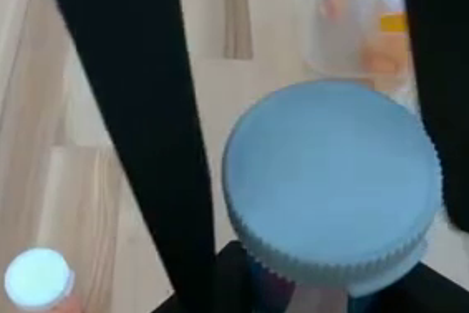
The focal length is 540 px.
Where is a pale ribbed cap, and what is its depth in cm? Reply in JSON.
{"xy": [332, 189], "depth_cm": 6.1}
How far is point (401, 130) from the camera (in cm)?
6.6
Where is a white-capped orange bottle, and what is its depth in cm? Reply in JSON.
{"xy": [42, 292], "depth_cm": 22.7}
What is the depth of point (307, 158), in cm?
6.4
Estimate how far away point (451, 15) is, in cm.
6.9
